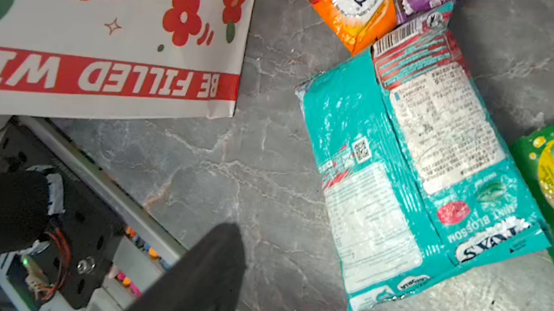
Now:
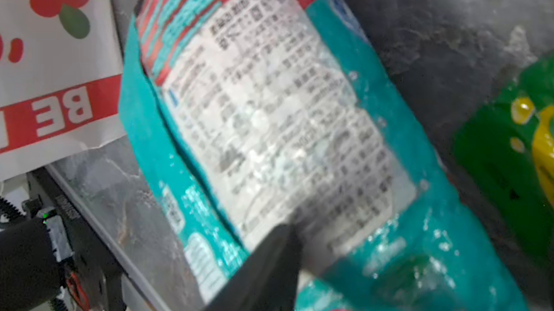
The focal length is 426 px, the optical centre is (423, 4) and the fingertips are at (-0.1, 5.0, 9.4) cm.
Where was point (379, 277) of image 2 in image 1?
[479, 188]
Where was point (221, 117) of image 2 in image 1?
[426, 109]
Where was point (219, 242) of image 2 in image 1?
[395, 167]
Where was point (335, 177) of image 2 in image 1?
[474, 144]
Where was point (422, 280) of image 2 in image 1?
[497, 191]
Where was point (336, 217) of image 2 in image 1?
[469, 160]
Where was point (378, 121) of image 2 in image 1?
[493, 128]
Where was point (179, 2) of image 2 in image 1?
[416, 59]
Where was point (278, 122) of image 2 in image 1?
[455, 118]
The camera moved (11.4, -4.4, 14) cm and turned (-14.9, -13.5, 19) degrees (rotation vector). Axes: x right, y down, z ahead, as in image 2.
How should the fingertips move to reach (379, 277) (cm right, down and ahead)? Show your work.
In image 1: (479, 188)
Lens distortion: small
Without the rotation = (479, 188) rotated by (14.9, 13.5, -19) degrees = (618, 33)
Shift in y = 33 - 277 = -244 px
Pixels from centre = 33 - 4 = 29 px
Depth = (focal length · move down - pixels from centre · move ahead) / shift = (426 · (-4.4) - 29 · 14) / (-244) = (-1874.4 - 406) / (-244) = -2280.4 / (-244) = 9.3 cm
Right of the camera ≈ -1.0 cm
Down from the camera ≈ 5.6 cm
From the fingertips = (right, down, depth) - fingertips = (-1.0, 5.6, 9.3) - (-0.1, 5.0, 9.4) = (-0.9, 0.6, -0.1) cm
Between the fingers? yes
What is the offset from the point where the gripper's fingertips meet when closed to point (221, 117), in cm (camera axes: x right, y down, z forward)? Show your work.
In image 1: (426, 109)
Lens distortion: small
Without the rotation = (426, 109) rotated by (14.9, 13.5, -19) degrees = (542, -24)
Shift in x = 542 - 221 = 321 px
Pixels from centre = 542 - 423 = 119 px
Depth = (focal length · move right - pixels from centre · move ahead) / shift = (426 · 11.4 - 119 · 14) / 321 = (4856.4 - 1666) / 321 = 3190.4 / 321 = 9.9 cm
Right of the camera = (x - centre x) · depth / focal length = (221 - 423) · 9.9 / 426 = -4.7 cm
Down from the camera = (y - centre y) · depth / focal length = (117 - 4) · 9.9 / 426 = 2.6 cm
From the fingertips = (right, down, depth) - fingertips = (-4.7, 2.6, 9.9) - (-0.1, 5.0, 9.4) = (-4.6, -2.4, 0.5) cm
Between the fingers? no
